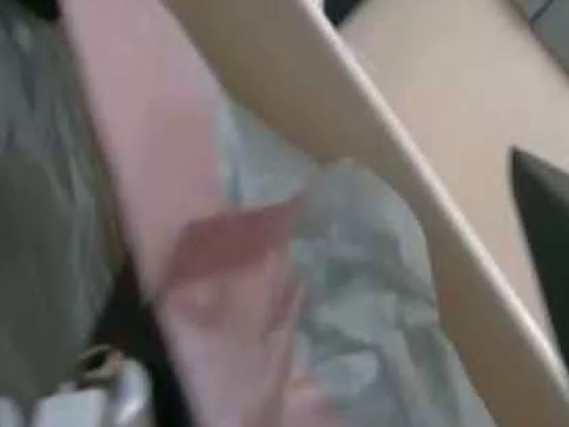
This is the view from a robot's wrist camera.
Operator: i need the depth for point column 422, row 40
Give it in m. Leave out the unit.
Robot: 0.832
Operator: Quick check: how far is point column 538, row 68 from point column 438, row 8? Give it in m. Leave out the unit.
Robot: 0.144
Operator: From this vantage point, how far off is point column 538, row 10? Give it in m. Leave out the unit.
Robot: 0.761
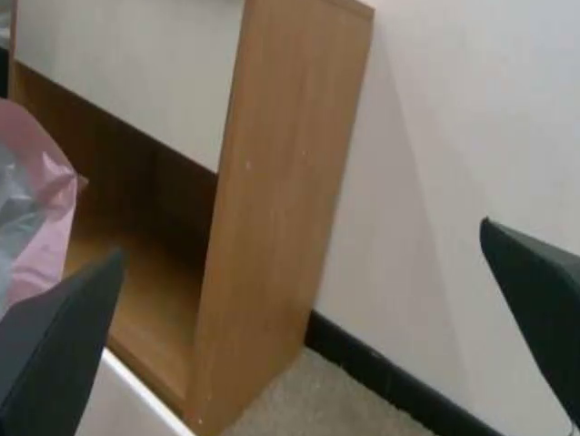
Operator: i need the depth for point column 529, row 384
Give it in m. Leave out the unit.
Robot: 0.643
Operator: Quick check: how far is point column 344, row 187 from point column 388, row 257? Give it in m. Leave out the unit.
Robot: 0.111
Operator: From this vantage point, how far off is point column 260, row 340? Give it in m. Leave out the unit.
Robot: 0.626
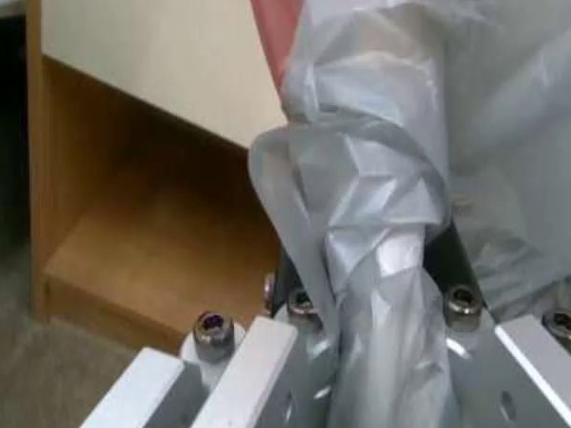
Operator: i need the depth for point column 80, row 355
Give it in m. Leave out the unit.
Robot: 0.565
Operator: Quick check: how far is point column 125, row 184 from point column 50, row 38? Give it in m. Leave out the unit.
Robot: 0.272
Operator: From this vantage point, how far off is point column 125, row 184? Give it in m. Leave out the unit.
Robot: 0.670
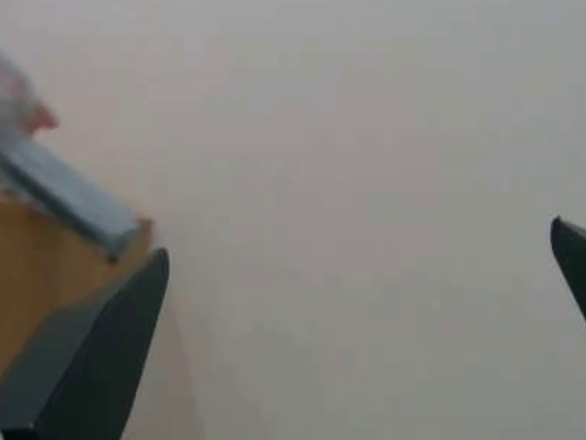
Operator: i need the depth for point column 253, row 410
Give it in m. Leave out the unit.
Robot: 0.704
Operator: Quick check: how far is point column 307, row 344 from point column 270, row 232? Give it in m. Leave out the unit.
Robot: 0.135
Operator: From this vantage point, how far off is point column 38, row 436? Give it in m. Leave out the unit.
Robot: 0.074
